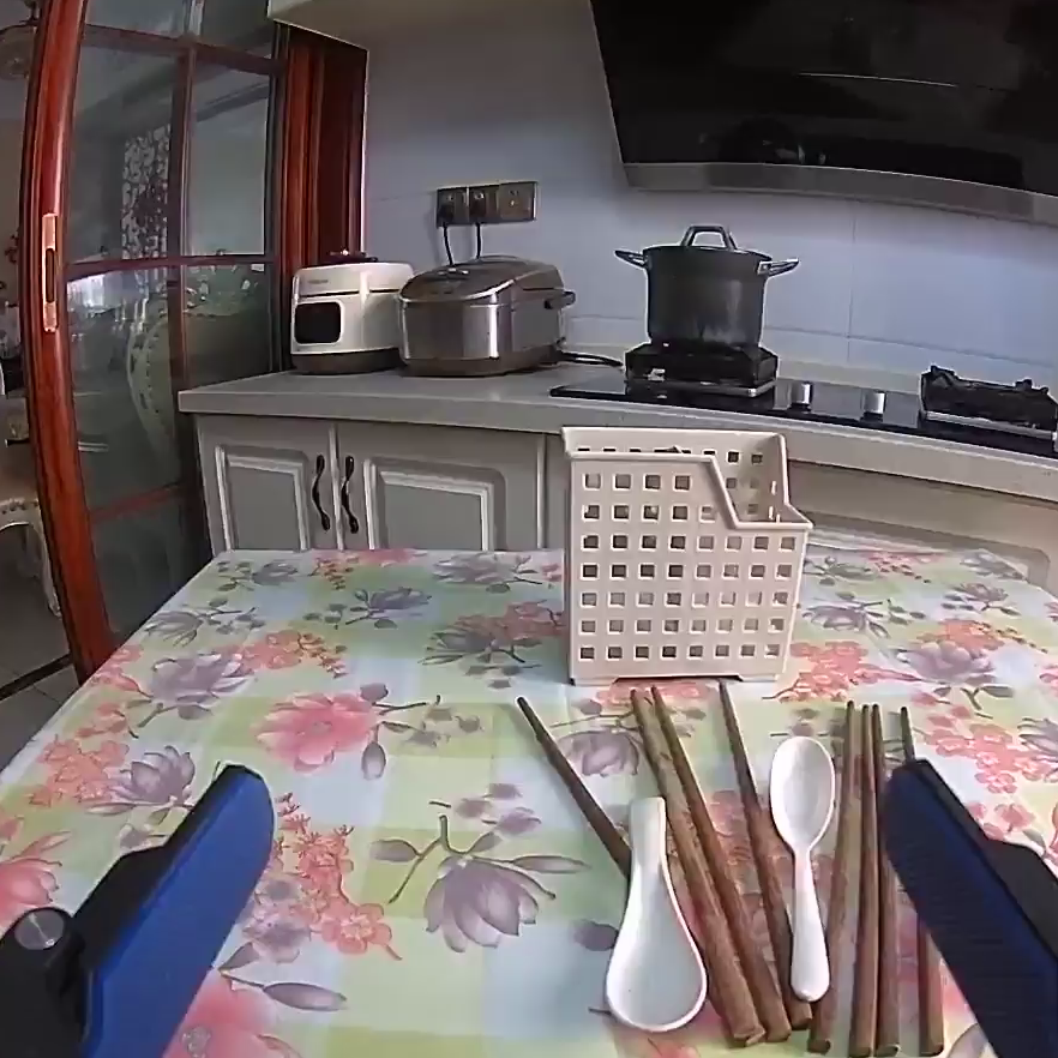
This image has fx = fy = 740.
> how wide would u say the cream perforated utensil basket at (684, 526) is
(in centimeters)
around 14.4 centimeters
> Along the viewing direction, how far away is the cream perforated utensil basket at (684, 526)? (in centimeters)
around 42.3 centimeters
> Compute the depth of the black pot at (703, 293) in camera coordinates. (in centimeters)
around 105.6 centimeters
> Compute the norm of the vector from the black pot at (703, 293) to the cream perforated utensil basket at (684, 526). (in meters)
around 0.753 meters
